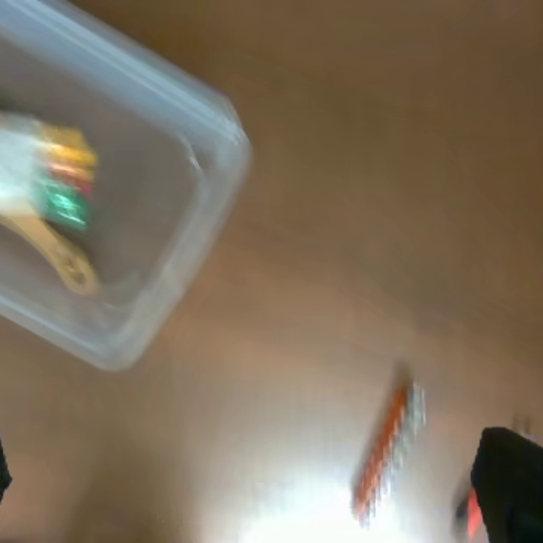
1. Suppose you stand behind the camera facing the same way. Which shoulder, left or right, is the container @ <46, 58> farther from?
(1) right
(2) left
(1) right
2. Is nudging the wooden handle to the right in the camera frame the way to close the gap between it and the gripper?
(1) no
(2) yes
(2) yes
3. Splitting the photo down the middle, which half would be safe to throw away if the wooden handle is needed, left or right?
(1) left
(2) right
(2) right
